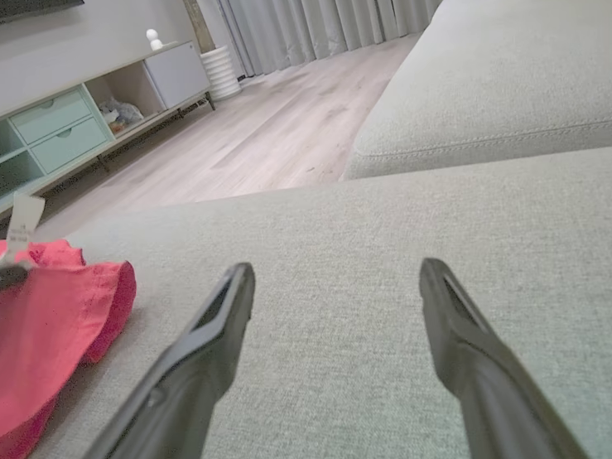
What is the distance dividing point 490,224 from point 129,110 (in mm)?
2707

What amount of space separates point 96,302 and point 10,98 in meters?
2.47

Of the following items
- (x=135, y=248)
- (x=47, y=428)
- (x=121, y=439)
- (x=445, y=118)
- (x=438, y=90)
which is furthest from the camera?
(x=438, y=90)

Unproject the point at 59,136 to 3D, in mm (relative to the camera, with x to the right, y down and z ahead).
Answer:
(-1175, -444, 2023)

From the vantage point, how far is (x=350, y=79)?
98.25 inches

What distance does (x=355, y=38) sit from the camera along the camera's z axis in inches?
134.49

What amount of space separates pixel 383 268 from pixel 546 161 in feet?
0.55

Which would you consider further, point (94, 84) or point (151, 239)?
point (94, 84)

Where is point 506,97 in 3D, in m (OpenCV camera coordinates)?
(0.239, -0.158, 0.477)

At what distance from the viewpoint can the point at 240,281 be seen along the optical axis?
0.321 ft

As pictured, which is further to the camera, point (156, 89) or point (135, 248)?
point (156, 89)

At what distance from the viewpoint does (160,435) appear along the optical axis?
0.06m

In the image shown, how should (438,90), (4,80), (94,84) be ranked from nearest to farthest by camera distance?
(438,90) → (4,80) → (94,84)

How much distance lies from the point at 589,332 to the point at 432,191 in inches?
6.61

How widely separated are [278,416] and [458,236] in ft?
0.46

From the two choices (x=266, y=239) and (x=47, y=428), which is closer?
(x=47, y=428)

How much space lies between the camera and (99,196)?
2.04m

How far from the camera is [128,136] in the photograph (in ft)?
7.81

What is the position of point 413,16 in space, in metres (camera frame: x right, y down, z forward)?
(0.840, -1.662, 3.177)

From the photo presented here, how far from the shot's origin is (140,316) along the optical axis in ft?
0.91

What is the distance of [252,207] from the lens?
0.39 meters

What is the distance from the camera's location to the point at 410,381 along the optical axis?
160 mm

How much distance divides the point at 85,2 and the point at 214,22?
1239mm
